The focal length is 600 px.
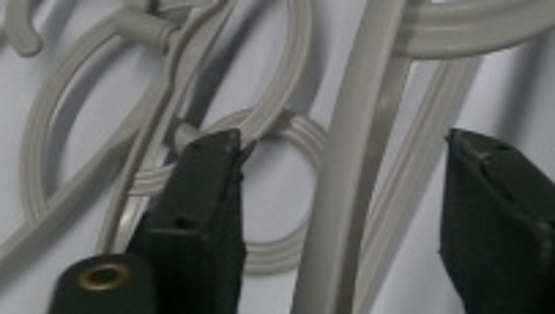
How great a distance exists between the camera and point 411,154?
8.78 inches

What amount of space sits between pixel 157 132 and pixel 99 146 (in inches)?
1.34

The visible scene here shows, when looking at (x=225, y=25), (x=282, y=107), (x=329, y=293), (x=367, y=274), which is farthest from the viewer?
(x=225, y=25)

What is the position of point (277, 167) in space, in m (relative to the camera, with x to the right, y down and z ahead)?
(0.000, 0.004, 0.230)

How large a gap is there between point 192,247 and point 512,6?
0.222 ft

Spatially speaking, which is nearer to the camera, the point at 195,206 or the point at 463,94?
the point at 195,206

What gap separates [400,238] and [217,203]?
0.14 meters

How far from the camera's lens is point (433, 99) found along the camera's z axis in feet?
0.75

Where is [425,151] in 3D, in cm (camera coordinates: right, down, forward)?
(5.5, -0.2, 22.3)

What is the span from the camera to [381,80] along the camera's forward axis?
7.6 centimetres

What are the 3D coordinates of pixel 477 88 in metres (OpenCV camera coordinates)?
(0.077, -0.026, 0.228)

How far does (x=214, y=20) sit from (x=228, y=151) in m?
0.15

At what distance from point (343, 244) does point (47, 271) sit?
18.6cm

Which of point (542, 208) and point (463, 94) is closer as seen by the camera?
point (542, 208)

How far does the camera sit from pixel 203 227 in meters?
0.08

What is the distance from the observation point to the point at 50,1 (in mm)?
277

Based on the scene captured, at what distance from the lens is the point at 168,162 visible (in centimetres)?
23.0

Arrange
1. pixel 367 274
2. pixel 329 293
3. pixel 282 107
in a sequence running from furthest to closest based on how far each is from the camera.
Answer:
1. pixel 282 107
2. pixel 367 274
3. pixel 329 293

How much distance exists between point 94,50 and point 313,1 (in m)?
0.10

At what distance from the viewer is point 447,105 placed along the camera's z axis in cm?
22.8

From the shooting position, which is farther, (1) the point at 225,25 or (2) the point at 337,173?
(1) the point at 225,25

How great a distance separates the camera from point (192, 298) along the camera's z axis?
7.7 centimetres

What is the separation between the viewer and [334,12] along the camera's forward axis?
0.820 feet
